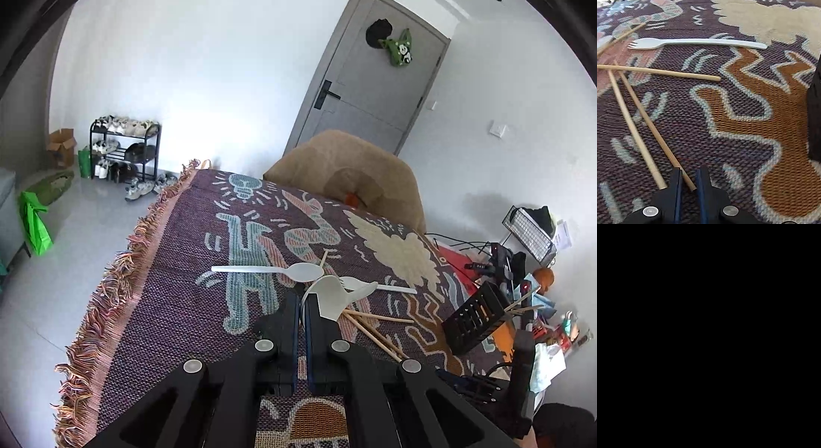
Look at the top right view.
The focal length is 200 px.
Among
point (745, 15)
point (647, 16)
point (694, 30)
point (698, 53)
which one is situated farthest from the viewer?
point (647, 16)

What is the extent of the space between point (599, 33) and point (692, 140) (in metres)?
0.312

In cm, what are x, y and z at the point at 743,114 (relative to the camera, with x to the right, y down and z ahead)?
(2.8, 0.2, 16.0)

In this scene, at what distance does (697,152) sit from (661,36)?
199 millimetres

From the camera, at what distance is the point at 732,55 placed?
0.716 ft

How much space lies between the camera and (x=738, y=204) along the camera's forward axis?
112 millimetres

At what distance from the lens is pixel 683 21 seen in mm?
299

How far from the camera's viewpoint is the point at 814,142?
0.415ft

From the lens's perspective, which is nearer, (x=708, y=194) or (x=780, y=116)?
(x=708, y=194)

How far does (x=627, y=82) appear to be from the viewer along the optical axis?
19.8cm

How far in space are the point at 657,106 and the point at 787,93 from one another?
121 mm

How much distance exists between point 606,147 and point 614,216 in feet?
0.198

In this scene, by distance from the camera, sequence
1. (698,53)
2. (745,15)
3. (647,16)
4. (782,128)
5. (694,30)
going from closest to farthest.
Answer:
(782,128)
(698,53)
(694,30)
(745,15)
(647,16)

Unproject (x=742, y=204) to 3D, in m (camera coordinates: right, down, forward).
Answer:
(0.022, 0.057, 0.112)

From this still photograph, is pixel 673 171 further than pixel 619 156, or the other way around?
pixel 619 156

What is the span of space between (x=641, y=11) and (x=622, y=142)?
334mm

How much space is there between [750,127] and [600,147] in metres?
0.124

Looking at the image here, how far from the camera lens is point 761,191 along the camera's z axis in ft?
0.382

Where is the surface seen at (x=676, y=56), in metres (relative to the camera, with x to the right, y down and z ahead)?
(-0.038, -0.067, 0.225)

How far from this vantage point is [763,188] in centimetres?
11.8

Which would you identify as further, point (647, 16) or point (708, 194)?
point (647, 16)

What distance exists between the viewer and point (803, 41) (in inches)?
9.54

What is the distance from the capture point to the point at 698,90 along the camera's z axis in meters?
0.182
